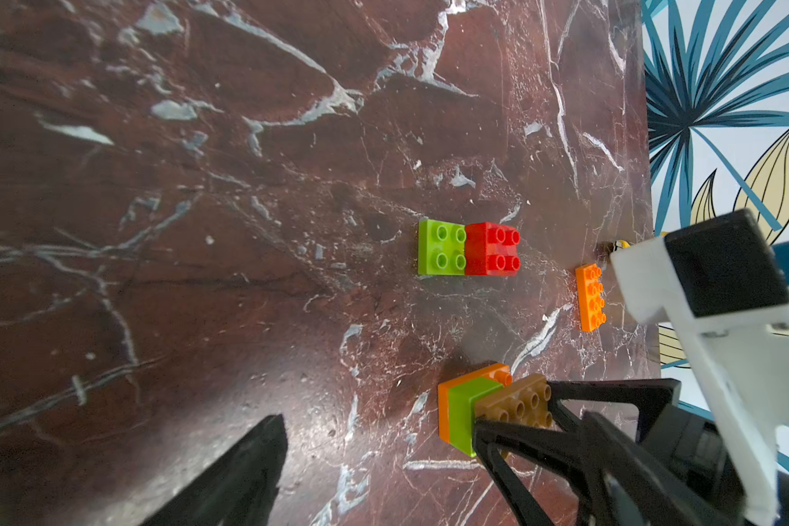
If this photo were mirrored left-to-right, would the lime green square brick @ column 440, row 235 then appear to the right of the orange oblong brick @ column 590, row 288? yes
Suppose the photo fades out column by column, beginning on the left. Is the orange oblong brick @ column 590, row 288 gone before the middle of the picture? no
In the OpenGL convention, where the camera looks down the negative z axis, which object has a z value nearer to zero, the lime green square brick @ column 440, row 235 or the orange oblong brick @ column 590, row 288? the lime green square brick
